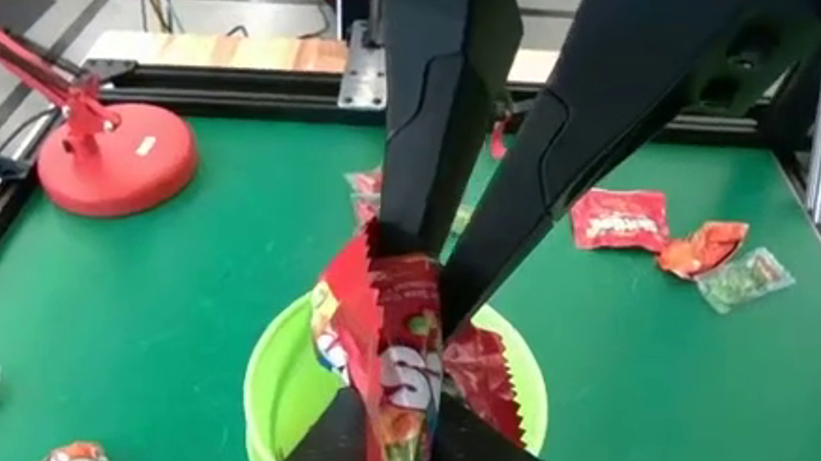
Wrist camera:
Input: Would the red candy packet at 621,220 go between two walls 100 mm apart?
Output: yes
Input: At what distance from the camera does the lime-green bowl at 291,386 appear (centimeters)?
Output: 34.9 cm
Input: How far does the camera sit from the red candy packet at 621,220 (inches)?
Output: 21.0 in
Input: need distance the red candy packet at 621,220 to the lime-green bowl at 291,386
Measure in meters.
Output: 0.353 m
